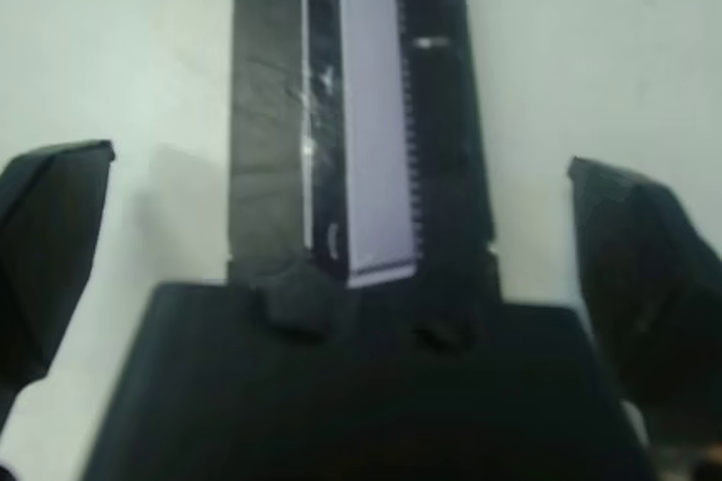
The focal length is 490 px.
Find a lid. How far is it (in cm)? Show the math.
Location: (350, 142)
Edge pixels: (232, 108), (474, 101)
Size in pixels = √((474 − 232)² + (108 − 101)²) = 242 px
True size ≈ 5.3 cm
Distance = focal length × true size ÷ size in pixels = 490 × 5.3 ÷ 242 = 10.7 cm
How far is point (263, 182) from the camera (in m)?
0.104
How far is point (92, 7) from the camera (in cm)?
14.6
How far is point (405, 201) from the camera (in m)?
0.101
